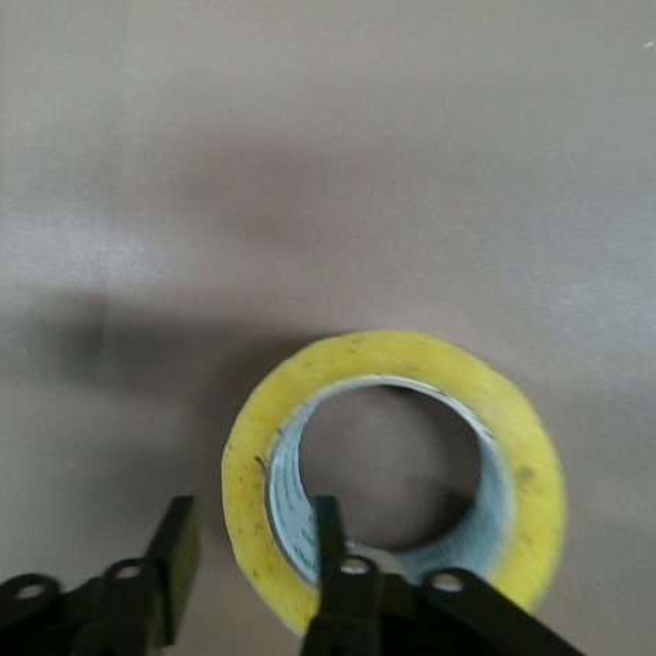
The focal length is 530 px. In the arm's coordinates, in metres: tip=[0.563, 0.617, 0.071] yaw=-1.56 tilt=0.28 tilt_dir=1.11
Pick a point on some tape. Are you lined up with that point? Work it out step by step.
Tape: pixel (507, 540)
Going straight down, the gripper lands at: (278, 495)
Offset right in the picture ≈ 0.078 m
Offset up in the picture ≈ -0.009 m
Picture right, in the arm's axes = (cos(yaw), sin(yaw)) = (cos(-1.56), sin(-1.56)) = (0.011, -1.000)
Picture up, in the arm's axes = (-sin(yaw), cos(yaw)) = (1.000, 0.011)
Move = offset right · picture right + offset up · picture up = 0.078 · (0.011, -1.000) + (-0.009) · (1.000, 0.011) = (-0.008, -0.078) m
Goal = tip + move = (0.563, 0.617) + (-0.008, -0.078) = (0.555, 0.539) m
Distance to move = √((-0.008)² + (-0.078)²) = 0.078 m
Lined up (within 0.02 m)? 0.078 ≥ 0.02, so no
